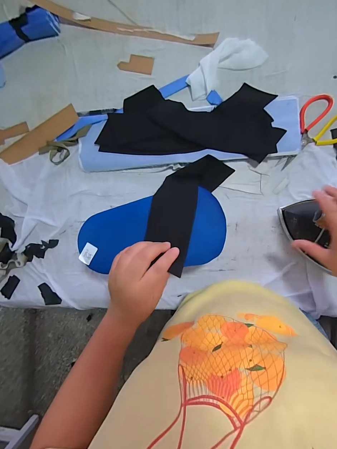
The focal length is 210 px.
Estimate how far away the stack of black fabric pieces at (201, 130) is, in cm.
47.1
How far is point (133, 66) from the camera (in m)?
0.504
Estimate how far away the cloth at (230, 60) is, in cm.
47.5
